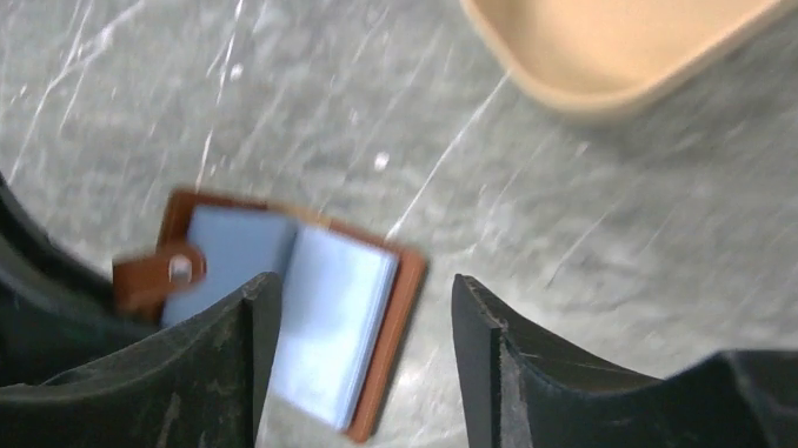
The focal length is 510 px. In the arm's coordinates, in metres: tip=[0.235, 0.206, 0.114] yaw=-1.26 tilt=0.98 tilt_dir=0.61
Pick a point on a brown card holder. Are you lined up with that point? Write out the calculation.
Brown card holder: at (411, 263)
Where the gripper would land, going straight down: (464, 272)
Error right in the image: about -0.024 m
Error up in the image: about 0.004 m
Image right, in the arm's axes = (cos(yaw), sin(yaw)) = (cos(-1.26), sin(-1.26)) = (0.306, -0.952)
Image up, in the arm's axes = (-sin(yaw), cos(yaw)) = (0.952, 0.306)
Move = error right * image right + error up * image up = -0.024 * (0.306, -0.952) + 0.004 * (0.952, 0.306) = (-0.004, 0.024) m
Target = tip + move = (0.235, 0.206) + (-0.004, 0.024) = (0.231, 0.230) m
Length of the move = sqrt((-0.004)^2 + 0.024^2) = 0.024 m
Lined up (within 0.02 m)? 0.024 >= 0.02, so no
